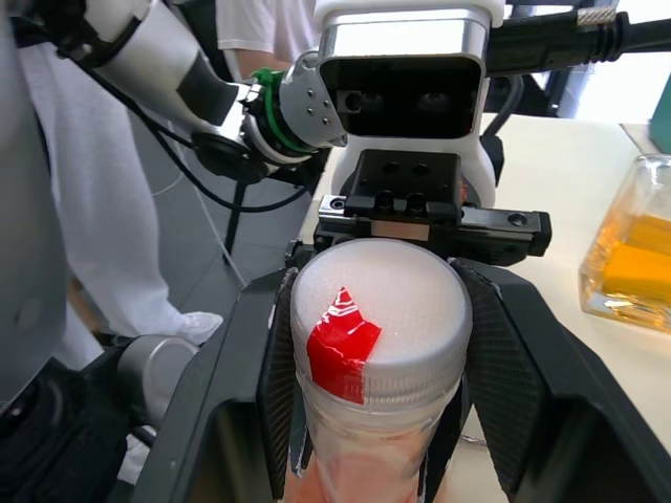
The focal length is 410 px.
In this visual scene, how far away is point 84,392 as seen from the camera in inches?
13.95

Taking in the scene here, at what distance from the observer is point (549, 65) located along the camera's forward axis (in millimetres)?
122

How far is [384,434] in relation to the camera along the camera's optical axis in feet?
0.273

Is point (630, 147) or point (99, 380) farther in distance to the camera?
point (630, 147)

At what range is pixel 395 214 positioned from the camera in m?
0.128

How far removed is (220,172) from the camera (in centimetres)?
34.2

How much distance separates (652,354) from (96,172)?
87.7cm

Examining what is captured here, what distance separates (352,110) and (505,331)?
0.262ft

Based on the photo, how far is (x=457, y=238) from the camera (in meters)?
0.129

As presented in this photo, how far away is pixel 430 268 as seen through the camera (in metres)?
0.087

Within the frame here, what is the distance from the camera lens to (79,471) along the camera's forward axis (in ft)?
1.057

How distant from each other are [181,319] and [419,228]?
108.6 cm

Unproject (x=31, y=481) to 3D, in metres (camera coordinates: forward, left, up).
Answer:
(0.303, 0.228, -0.175)

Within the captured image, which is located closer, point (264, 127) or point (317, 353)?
point (317, 353)

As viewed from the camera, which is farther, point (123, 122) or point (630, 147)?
point (123, 122)

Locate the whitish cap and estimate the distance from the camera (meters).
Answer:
[376, 313], 0.082 meters

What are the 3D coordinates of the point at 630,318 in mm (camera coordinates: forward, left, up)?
(308, -224, -53)

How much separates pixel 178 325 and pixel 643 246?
103.8 cm
